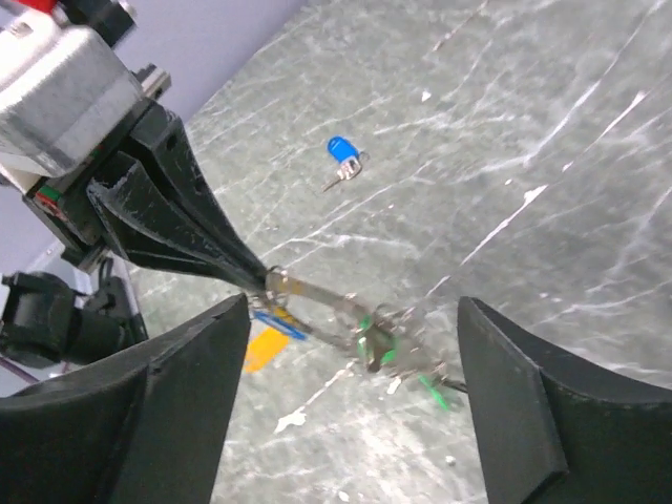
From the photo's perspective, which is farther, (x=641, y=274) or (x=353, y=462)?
(x=353, y=462)

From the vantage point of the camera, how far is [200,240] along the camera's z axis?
0.242m

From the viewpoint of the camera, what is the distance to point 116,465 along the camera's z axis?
0.247 ft

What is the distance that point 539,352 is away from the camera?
0.293 feet

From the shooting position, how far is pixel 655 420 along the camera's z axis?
0.148 ft

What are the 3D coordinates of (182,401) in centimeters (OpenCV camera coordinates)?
(-3.3, 3.2, 10.0)

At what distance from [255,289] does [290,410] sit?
0.636 ft

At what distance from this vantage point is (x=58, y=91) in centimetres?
13.7

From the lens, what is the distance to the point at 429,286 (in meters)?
0.400

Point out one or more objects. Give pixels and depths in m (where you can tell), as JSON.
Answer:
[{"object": "blue-tagged key", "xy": [341, 151], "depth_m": 0.518}, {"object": "held keyring", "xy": [373, 351]}]

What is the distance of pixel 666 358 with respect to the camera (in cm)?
28.7

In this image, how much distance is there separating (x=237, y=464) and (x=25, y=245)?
573 mm

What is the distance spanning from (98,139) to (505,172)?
0.345m

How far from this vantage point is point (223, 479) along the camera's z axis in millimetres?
434

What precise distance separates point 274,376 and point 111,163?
0.303 m

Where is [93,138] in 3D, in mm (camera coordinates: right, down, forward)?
(-75, -36, 148)

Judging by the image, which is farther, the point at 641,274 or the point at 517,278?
the point at 517,278

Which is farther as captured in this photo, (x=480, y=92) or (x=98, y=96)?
(x=480, y=92)
